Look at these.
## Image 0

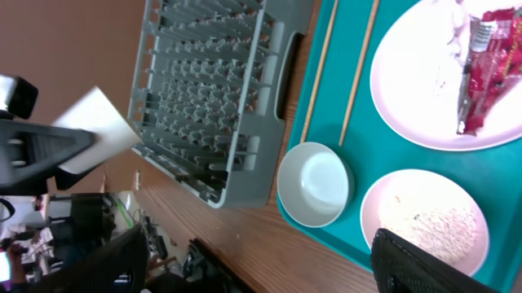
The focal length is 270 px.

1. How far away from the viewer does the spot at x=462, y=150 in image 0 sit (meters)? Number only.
0.279
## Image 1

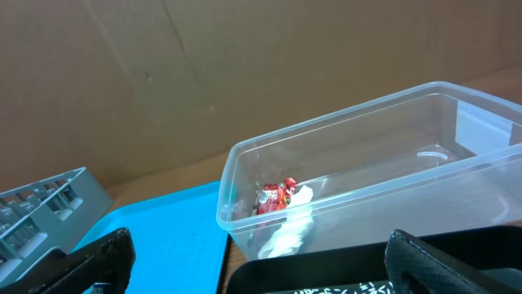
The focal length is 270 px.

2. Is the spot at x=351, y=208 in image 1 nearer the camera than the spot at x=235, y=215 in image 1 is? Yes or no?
Yes.
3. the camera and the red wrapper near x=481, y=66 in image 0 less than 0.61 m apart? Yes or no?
Yes.
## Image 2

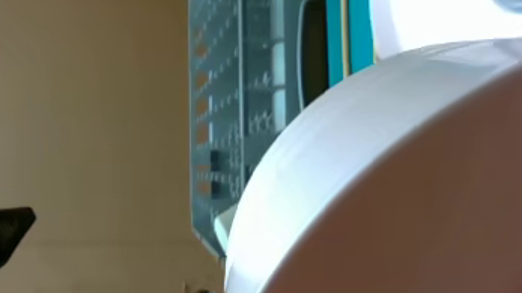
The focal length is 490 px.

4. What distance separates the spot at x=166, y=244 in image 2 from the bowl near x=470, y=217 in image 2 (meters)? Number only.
0.998
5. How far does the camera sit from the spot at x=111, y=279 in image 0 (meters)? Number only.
0.073
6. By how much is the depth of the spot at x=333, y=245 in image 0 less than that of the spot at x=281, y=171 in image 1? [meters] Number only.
0.059
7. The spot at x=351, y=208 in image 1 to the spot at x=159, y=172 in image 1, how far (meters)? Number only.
0.560
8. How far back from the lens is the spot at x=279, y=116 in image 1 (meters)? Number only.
0.617
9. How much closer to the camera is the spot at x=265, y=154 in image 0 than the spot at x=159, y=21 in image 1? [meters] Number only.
0.070
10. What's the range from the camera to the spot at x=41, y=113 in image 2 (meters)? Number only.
1.018
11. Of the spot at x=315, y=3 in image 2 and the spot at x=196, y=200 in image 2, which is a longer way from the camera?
spot at x=196, y=200 in image 2
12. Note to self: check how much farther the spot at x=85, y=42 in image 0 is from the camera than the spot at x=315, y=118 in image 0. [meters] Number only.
0.302
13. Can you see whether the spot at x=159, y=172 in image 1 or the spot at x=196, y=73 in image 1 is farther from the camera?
spot at x=159, y=172 in image 1
